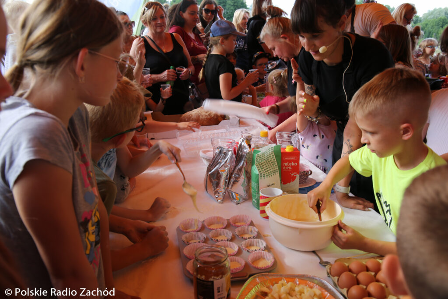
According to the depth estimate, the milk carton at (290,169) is 1.54 metres from the camera.
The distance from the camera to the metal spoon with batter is 1.39 metres.
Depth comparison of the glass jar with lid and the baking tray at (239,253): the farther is the baking tray.
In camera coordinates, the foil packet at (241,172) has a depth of 1.55 metres.
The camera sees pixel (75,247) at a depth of 0.89 metres.
